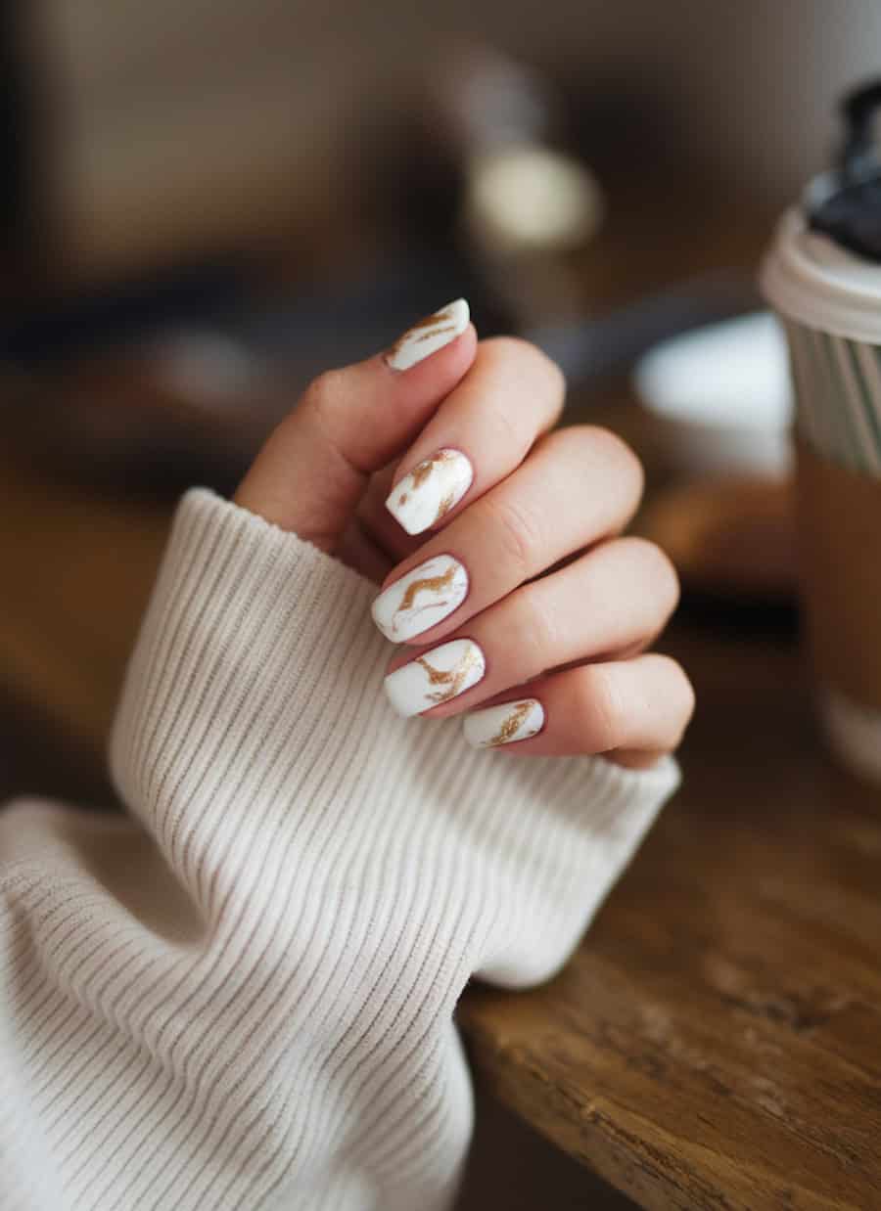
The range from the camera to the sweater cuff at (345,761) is 297 millimetres.
